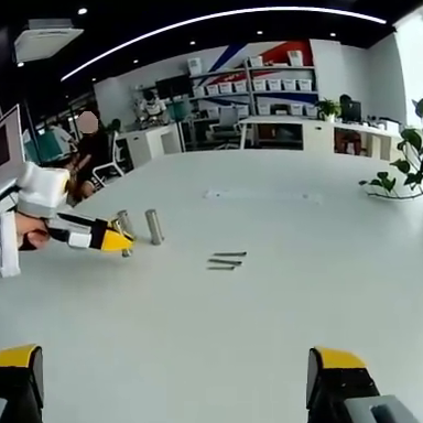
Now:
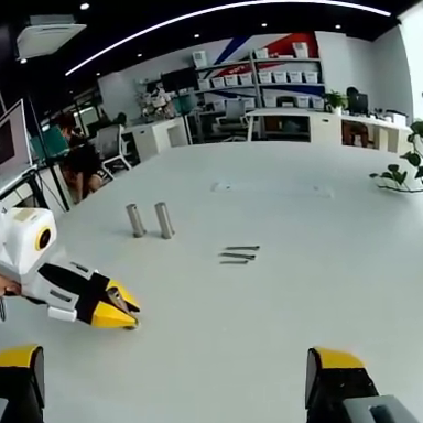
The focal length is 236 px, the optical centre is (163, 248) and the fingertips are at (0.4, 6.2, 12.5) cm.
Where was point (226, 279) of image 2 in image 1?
[216, 284]
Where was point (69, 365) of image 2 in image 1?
[65, 369]
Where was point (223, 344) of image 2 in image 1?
[211, 347]
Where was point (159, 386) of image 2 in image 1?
[151, 387]
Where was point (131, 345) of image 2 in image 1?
[124, 348]
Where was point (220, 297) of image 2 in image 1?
[209, 302]
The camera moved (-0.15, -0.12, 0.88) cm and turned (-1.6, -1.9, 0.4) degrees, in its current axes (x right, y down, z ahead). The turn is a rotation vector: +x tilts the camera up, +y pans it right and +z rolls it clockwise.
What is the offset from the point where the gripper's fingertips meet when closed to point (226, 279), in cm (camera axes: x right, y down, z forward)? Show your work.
In image 1: (216, 284)
Lens distortion: small
With the camera's turn undone = (216, 284) rotated by (1.6, 1.9, -0.4) degrees = (224, 277)
Shift in x = 224 - 226 = -2 px, too small to triangulate
Depth by eye ~ 30.5 cm
Right of the camera ~ 8.4 cm
Down from the camera ~ 4.1 cm
From the fingertips = (right, down, depth) - fingertips = (8.4, 4.1, 30.5) - (0.4, 6.2, 12.5) = (8.0, -2.1, 18.0) cm
Between the fingers? no
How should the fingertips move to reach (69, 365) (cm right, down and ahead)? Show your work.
In image 1: (65, 369)
Lens distortion: too large to triangulate
Depth by eye ~ 24.3 cm
Right of the camera ~ -11.3 cm
Down from the camera ~ 14.1 cm
From the fingertips = (right, down, depth) - fingertips = (-11.3, 14.1, 24.3) - (0.4, 6.2, 12.5) = (-11.7, 7.9, 11.8) cm
Between the fingers? no
